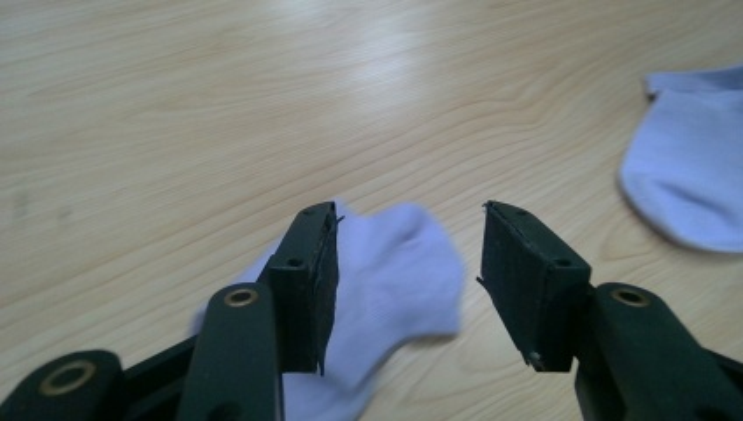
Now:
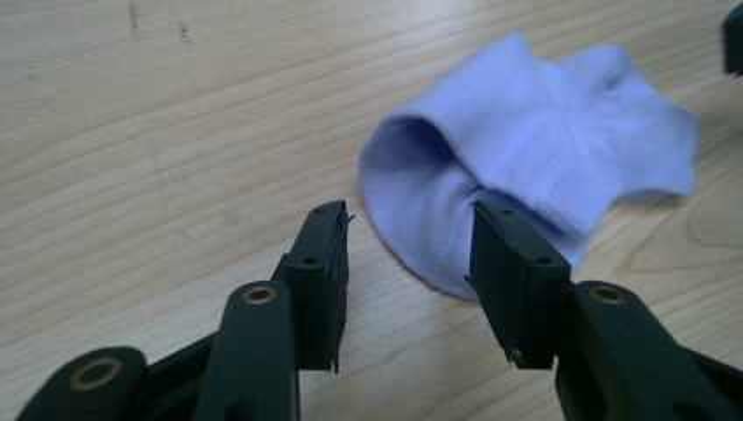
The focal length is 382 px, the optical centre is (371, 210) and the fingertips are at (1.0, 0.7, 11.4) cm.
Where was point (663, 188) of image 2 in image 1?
[431, 333]
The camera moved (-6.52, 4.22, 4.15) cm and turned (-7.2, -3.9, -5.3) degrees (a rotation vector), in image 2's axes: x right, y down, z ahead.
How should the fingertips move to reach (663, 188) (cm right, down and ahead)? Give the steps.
Same point in image 1: (431, 333)
Lens distortion: small
Corrected for the turn = (431, 333) rotated by (7.2, 3.9, 5.3) degrees = (446, 289)
Shift in x = 446 - 663 = -217 px
Pixels from centre = 446 - 371 = 75 px
Depth = (focal length × move right - pixels from centre × move ahead) / shift = (382 × (-6.52) - 75 × 4.15) / (-217) = (-2490.64 - 311.25) / (-217) = -2801.89 / (-217) = 12.9 cm
Right of the camera ≈ 10.0 cm
Down from the camera ≈ -0.8 cm
Offset = (right, down, depth) - fingertips = (10.0, -0.8, 12.9) - (1.0, 0.7, 11.4) = (9.0, -1.5, 1.5) cm
Between the fingers? no
